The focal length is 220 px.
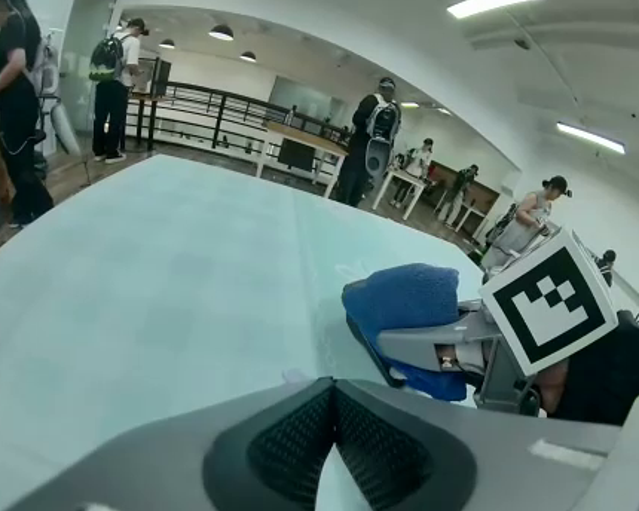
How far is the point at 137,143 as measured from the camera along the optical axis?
8.637ft

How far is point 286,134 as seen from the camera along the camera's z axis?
2296 millimetres

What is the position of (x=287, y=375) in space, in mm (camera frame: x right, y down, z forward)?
(-33, 118, 204)

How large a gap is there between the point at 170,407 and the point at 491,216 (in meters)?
6.110

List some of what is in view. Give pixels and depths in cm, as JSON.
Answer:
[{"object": "cloth", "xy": [404, 305], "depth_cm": 20.6}]

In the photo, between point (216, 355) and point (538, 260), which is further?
point (216, 355)

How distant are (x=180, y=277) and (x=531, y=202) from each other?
262.5cm

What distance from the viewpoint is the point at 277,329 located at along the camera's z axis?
248 mm

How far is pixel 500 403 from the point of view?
4.24 inches

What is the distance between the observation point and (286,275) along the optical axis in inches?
13.14

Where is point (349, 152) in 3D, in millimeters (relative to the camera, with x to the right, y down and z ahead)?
(362, -1272, 2621)

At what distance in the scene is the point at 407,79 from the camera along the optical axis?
113.85 inches

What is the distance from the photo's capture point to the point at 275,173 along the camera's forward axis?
3.316 m

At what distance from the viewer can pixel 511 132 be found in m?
3.341

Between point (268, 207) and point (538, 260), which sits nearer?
point (538, 260)

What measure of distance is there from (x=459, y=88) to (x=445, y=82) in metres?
0.315

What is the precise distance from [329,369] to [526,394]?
0.597ft

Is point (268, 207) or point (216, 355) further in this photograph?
point (268, 207)
